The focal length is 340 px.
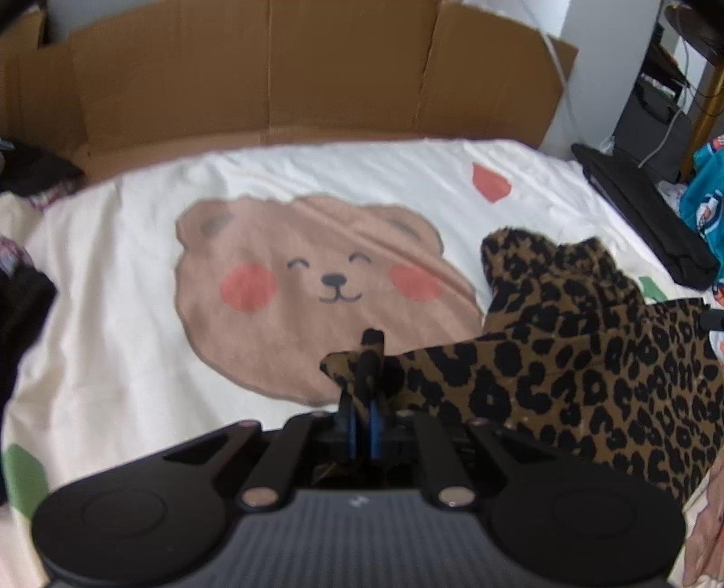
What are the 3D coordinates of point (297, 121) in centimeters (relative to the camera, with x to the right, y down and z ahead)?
(-8.4, -26.8, 39.5)

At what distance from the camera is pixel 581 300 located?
0.17m

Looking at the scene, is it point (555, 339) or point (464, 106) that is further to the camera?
point (464, 106)

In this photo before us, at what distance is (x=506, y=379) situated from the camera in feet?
0.48

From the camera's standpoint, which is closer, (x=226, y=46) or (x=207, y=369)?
(x=207, y=369)

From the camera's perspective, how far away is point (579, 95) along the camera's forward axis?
1.229 ft

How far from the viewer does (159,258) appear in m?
0.20

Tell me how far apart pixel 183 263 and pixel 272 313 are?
7.7cm

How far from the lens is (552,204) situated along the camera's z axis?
0.34m

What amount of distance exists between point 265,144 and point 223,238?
0.720 feet

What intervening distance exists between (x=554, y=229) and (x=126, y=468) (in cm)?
38.7

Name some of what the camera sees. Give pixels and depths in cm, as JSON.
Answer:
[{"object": "bed sheet", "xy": [113, 362], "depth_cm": 15.4}]

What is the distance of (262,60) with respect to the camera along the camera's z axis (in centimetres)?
31.9

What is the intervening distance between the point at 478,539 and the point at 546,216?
366 mm

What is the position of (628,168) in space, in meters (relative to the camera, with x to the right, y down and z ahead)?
(0.463, -0.257, 0.390)

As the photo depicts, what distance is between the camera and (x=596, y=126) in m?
0.42

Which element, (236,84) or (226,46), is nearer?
(226,46)

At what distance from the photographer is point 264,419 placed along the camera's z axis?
0.16 meters
